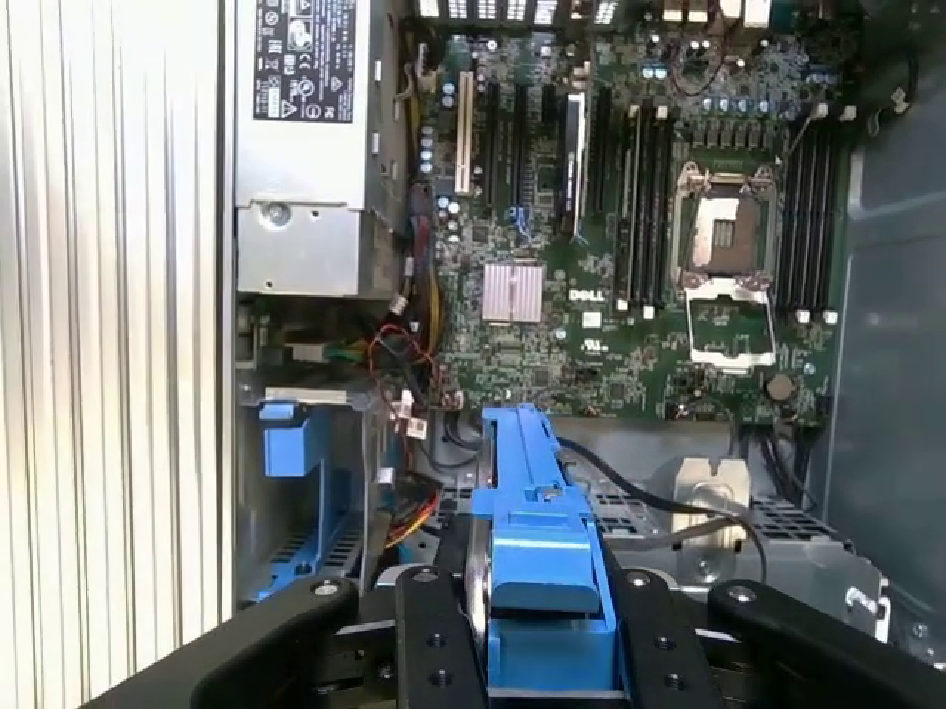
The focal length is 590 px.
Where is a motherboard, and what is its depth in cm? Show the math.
Location: (639, 183)
Edge pixels: (436, 204), (842, 221)
Size in pixels = sqrt((842 - 436)^2 + (221 - 204)^2) = 406 px
Actual size: about 31.0 cm
Depth = focal length * actual size / size in pixels = 590 * 31.0 / 406 = 45.0 cm
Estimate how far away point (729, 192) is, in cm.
43.9
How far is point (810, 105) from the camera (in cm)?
43.3
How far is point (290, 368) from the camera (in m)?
0.341
